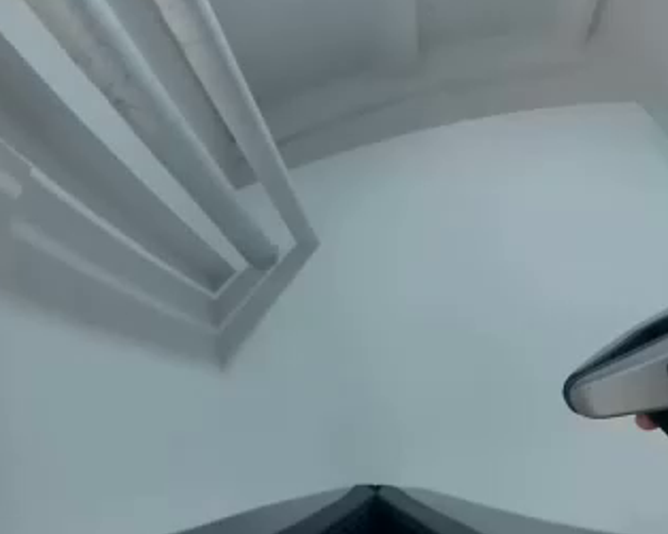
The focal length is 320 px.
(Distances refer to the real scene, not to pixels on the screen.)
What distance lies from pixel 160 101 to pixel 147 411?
812 mm

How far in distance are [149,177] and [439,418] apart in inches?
46.53

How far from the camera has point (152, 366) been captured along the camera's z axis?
88.7 cm

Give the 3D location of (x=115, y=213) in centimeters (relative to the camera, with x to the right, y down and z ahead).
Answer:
(-65.9, -17.9, 90.9)

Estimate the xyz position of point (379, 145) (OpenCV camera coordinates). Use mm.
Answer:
(214, -601, 1561)

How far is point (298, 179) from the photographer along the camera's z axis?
1593 mm

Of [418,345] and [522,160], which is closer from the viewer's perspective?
[418,345]

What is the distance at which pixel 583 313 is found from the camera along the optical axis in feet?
3.078

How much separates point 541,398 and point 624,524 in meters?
0.536

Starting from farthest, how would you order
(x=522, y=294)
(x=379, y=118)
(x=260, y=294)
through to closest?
1. (x=379, y=118)
2. (x=260, y=294)
3. (x=522, y=294)

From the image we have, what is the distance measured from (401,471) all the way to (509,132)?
1560 millimetres

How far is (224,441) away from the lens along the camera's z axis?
3.410ft

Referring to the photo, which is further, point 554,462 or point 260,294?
point 260,294

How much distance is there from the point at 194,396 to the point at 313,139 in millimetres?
1395

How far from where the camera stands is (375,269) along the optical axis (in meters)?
1.248

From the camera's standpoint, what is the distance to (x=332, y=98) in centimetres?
188.5

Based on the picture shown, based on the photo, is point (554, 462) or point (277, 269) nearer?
point (554, 462)

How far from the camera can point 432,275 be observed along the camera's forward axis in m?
1.168

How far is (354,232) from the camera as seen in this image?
1354mm

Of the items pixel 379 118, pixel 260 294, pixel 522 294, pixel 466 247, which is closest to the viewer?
pixel 522 294

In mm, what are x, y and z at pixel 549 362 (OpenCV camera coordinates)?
(726, 303, 902)

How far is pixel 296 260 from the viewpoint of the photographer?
1.369 meters

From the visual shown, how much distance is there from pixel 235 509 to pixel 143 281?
825 mm
